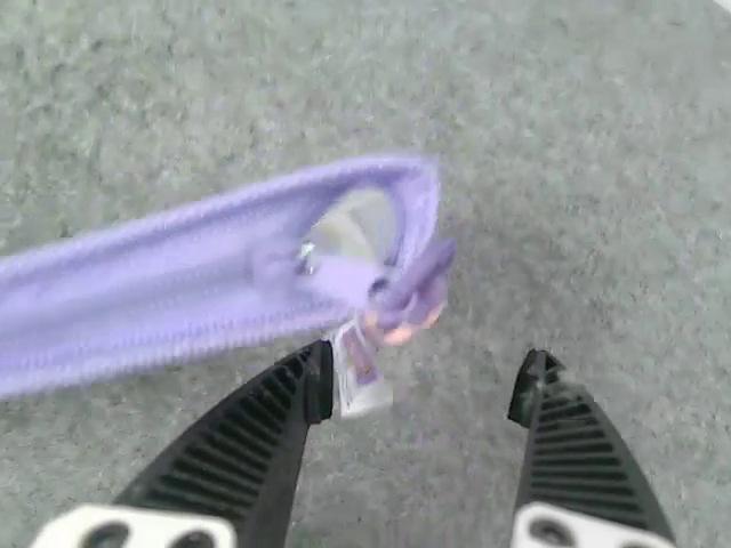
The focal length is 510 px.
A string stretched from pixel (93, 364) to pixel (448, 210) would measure 218 mm.
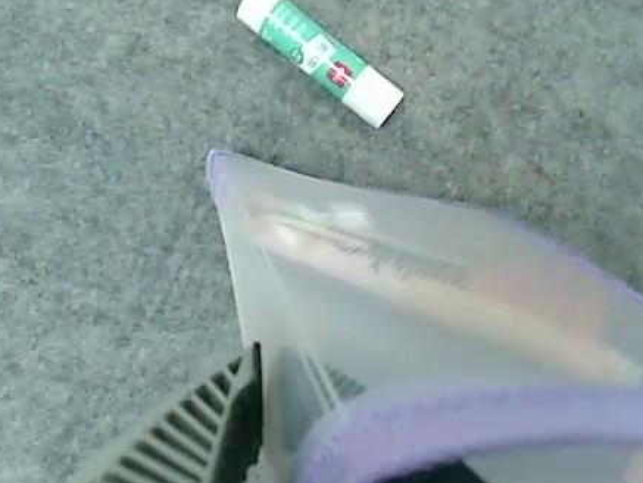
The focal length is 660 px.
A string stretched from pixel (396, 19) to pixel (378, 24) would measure 9 mm.
